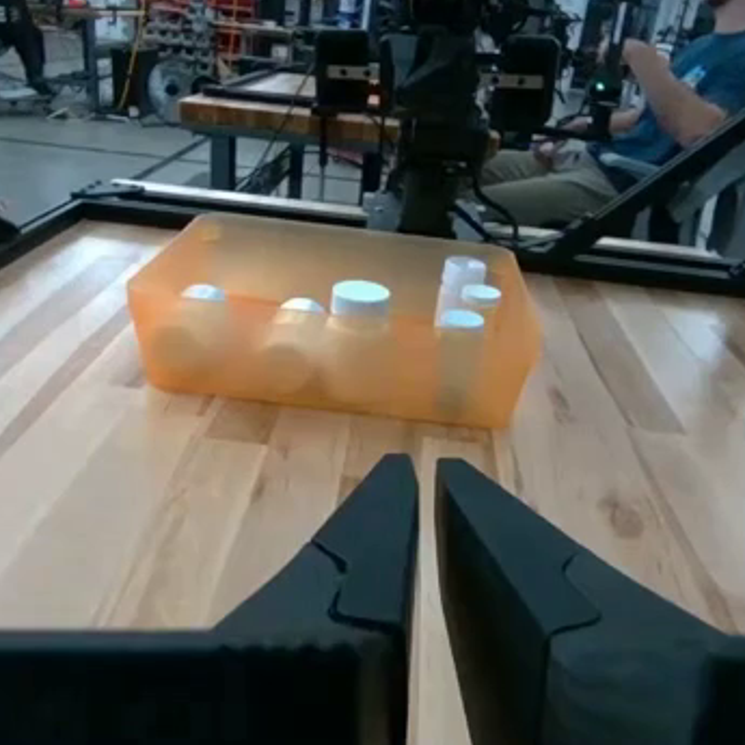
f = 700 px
From the wrist camera view, how far is the bottle located at x=359, y=301 from the fingertips in inches? Roughly is fine.
=> 12 inches
